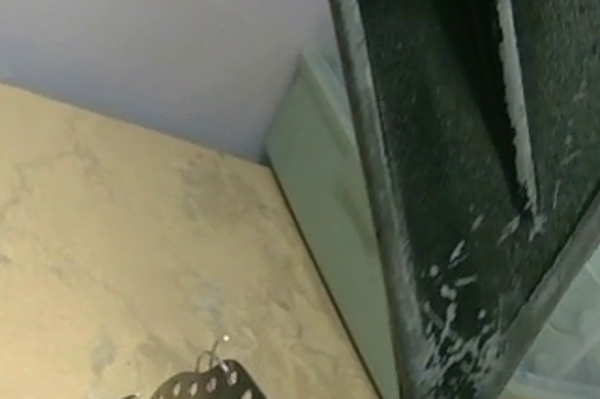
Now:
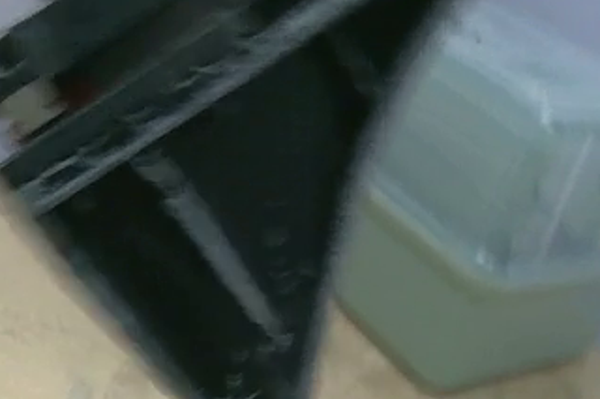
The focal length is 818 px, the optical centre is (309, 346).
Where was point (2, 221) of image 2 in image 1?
[79, 164]
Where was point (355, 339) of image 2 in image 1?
[360, 388]
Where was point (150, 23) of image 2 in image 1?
moved
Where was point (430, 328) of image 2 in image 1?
out of view
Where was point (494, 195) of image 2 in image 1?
hidden
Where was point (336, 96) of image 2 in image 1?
moved
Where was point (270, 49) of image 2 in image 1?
moved
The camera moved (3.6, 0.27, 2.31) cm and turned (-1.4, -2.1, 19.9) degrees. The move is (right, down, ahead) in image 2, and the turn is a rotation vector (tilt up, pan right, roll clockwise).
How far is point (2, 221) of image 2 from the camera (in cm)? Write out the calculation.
Match in image 1: (79, 164)
Lens distortion: small
With the camera's turn undone = (79, 164) rotated by (1.4, 2.1, -19.9) degrees = (58, 229)
Shift in x = 58 - 2 = 56 px
Pixels from centre = 58 - 309 = -251 px
Depth = (focal length * move right - pixels from centre * move ahead) / shift = (818 * 3.6 - (-251) * 2.31) / 56 = (2944.8 - (-579.81)) / 56 = 3524.61 / 56 = 62.9 cm
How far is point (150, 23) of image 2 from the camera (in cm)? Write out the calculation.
Match in image 1: it moved, so can't triangulate
Depth by eye: about 13.8 cm
